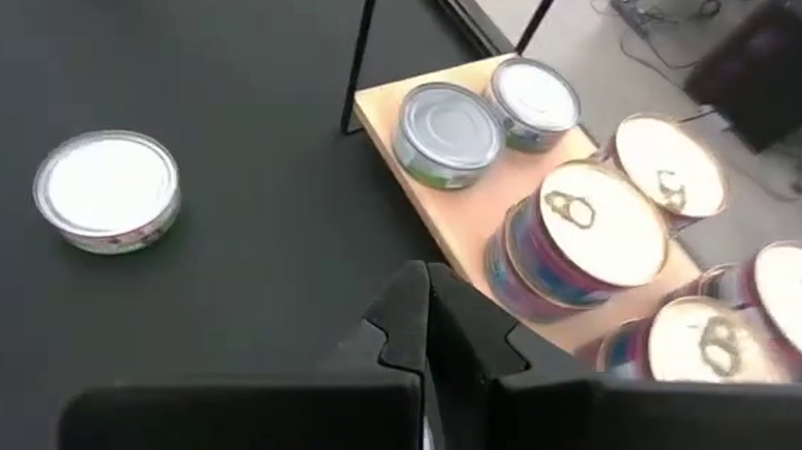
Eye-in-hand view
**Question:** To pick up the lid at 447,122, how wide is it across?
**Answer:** 0.084 m

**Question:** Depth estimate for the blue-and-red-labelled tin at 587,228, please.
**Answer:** 0.263 m

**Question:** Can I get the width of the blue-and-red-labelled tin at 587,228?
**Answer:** 0.074 m

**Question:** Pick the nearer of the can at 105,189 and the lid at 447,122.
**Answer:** the can

